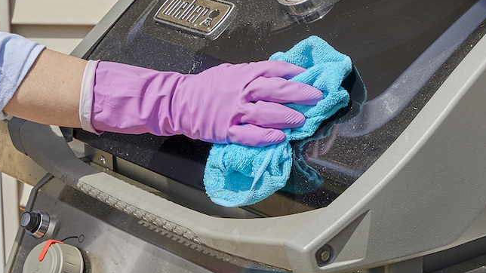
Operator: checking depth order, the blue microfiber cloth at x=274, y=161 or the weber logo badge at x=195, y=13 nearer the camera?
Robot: The blue microfiber cloth is nearer.
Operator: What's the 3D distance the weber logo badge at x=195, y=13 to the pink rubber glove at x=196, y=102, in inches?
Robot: roughly 8.7 inches
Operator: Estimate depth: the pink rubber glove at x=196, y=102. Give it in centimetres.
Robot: Approximately 134.5 centimetres.
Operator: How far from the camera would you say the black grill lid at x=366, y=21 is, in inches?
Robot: Looks like 55.1 inches.
